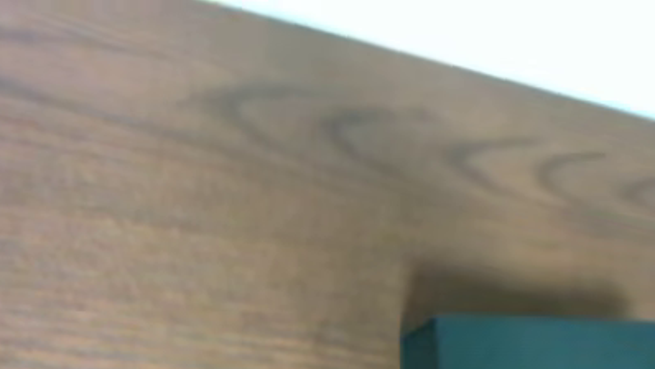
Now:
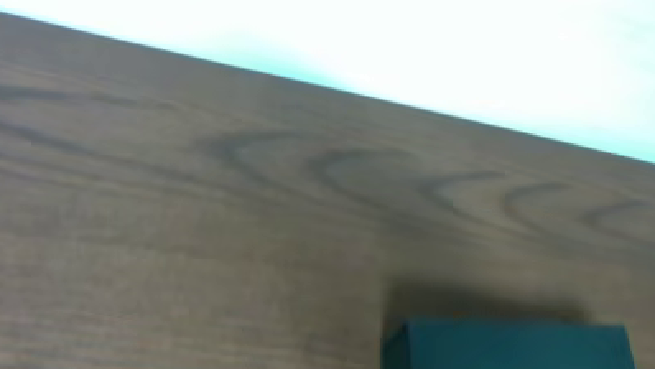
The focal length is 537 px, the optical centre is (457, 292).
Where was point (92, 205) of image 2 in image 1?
[73, 169]
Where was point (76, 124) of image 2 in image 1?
[52, 72]
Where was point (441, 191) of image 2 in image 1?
[470, 159]
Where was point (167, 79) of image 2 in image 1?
[158, 21]
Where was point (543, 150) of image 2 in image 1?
[583, 114]
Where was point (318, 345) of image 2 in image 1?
[330, 335]
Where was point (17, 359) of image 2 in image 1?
out of view
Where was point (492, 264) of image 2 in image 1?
[524, 244]
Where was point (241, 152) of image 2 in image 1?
[244, 109]
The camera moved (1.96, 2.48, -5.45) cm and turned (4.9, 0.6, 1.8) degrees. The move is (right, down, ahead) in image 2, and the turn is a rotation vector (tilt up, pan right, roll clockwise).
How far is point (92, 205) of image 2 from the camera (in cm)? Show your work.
Match in image 1: (73, 169)
Lens distortion: small
With the camera's turn undone = (73, 169) rotated by (-4.9, -0.6, -1.8) degrees = (67, 228)
Disparity in x = 67 − 92 = -25 px
Pixels from centre = 67 − 457 = -390 px
Depth = (focal length × move right − pixels from centre × move ahead) ÷ disparity = (537 × 1.96 − (-390) × (-5.45)) ÷ (-25) = (1052.52 − 2125.5) ÷ (-25) = -1072.98 ÷ (-25) = 42.9 cm
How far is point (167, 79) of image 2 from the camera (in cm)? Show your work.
Match in image 1: (158, 21)
Lens distortion: small
With the camera's turn undone = (158, 21) rotated by (-4.9, -0.6, -1.8) degrees = (155, 84)
Disparity in x = 155 − 167 = -12 px
Pixels from centre = 155 − 457 = -302 px
Depth = (focal length × move right − pixels from centre × move ahead) ÷ disparity = (537 × 1.96 − (-302) × (-5.45)) ÷ (-12) = (1052.52 − 1645.9) ÷ (-12) = -593.38 ÷ (-12) = 49.4 cm
